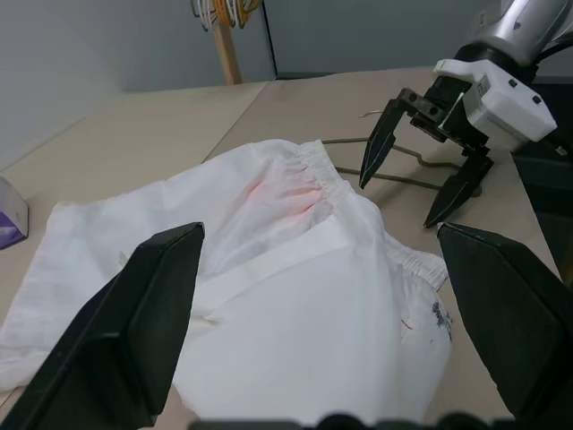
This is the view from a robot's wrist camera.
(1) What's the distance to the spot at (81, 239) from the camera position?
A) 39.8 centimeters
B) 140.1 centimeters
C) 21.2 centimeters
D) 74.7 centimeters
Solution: A) 39.8 centimeters
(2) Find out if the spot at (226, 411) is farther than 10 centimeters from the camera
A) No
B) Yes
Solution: B) Yes
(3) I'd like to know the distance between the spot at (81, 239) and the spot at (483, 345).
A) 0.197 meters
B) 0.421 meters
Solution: B) 0.421 meters
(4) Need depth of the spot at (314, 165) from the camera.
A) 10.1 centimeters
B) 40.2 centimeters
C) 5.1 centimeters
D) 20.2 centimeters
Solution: B) 40.2 centimeters
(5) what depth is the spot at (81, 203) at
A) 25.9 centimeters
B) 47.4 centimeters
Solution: B) 47.4 centimeters
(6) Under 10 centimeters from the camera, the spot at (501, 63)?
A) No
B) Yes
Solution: A) No
